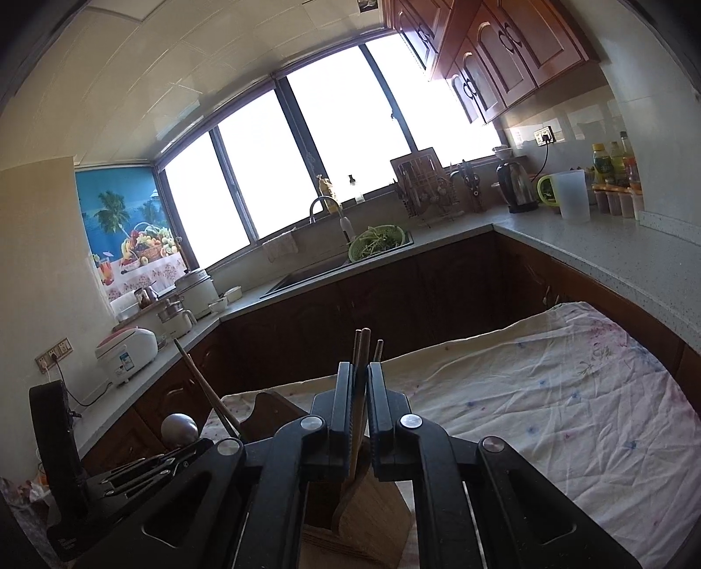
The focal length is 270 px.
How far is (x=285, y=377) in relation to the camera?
4.670 feet

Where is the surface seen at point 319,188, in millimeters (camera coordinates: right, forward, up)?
(-251, 1715, 762)

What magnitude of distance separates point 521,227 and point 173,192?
257.8 cm

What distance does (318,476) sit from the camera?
66 mm

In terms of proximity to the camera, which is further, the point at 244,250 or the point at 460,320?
the point at 244,250

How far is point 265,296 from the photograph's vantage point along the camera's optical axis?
1.34m

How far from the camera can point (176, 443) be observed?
6.91 inches

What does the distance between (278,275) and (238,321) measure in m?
0.55

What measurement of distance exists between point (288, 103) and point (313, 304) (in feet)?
4.96

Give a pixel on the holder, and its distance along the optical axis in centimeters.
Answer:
[373, 516], 13.9 centimeters

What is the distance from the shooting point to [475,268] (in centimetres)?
106.5

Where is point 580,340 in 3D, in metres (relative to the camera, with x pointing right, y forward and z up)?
(0.337, 0.298, -0.061)

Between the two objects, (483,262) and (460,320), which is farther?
(460,320)

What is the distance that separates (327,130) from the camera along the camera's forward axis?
1595 mm

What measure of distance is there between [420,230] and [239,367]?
1238 millimetres

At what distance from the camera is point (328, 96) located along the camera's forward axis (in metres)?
1.50

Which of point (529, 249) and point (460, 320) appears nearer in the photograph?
point (529, 249)

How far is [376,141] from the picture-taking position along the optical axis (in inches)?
62.07
